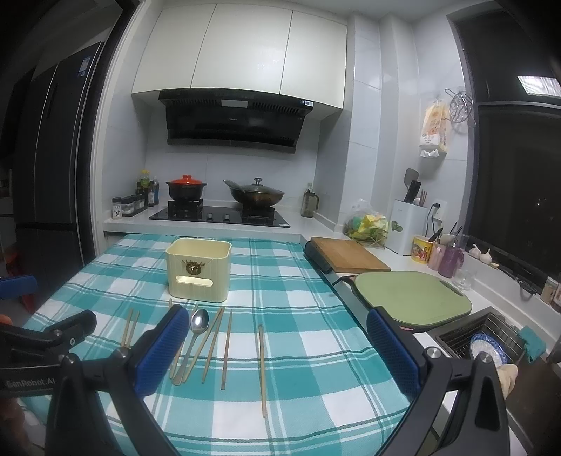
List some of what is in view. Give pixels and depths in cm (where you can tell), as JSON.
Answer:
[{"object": "sink rack", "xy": [511, 337]}, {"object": "green board", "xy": [410, 298], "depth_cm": 48.4}, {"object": "wooden board", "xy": [348, 254], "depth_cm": 75.4}]

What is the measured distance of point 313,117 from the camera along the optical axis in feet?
4.372

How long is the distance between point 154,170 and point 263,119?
2.746ft

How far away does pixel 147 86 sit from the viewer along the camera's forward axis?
2.624 feet

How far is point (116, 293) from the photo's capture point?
45.0cm

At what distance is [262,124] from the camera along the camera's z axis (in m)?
1.189

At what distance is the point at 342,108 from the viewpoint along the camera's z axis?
103.5 centimetres

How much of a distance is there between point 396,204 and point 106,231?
144.0cm

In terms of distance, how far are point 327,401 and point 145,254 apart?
746 mm

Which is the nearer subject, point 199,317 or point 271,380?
point 271,380

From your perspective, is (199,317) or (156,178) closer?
(199,317)

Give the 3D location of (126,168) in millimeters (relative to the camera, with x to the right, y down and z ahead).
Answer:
(-900, -440, 997)

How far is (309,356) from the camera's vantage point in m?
0.378

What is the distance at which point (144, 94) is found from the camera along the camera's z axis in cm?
84.8

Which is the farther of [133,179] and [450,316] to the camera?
[133,179]

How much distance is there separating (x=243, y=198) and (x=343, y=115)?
752 mm

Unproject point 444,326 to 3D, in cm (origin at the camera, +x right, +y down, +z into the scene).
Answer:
(39.8, 20.0, 36.9)

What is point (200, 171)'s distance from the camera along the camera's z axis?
4.497 ft
